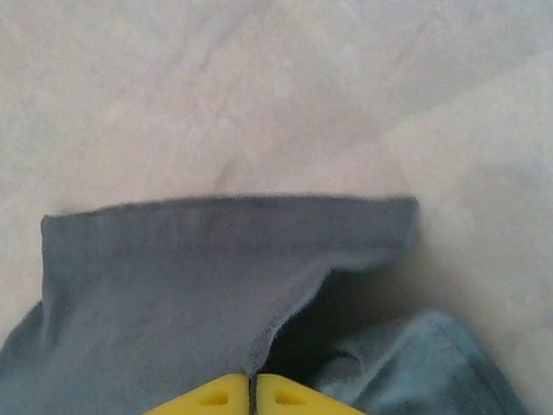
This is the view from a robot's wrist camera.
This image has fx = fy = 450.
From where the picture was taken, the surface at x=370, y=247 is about 178 millimetres away.
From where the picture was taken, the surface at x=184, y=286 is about 206 millimetres away.
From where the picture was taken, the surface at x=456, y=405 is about 161 millimetres away.
